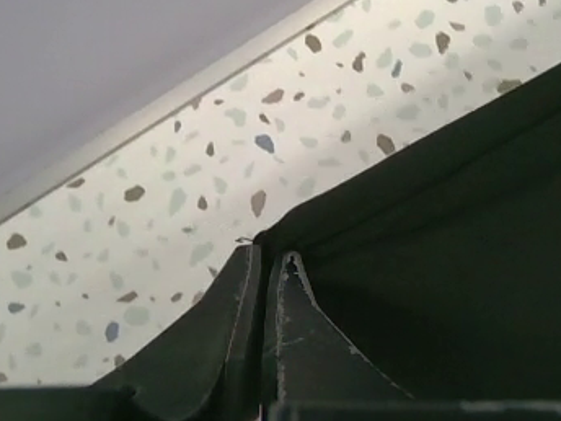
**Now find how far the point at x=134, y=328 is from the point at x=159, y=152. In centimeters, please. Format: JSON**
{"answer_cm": 15.3}

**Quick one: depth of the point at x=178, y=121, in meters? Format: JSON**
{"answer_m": 0.574}

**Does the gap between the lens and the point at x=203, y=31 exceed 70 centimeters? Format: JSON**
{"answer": false}

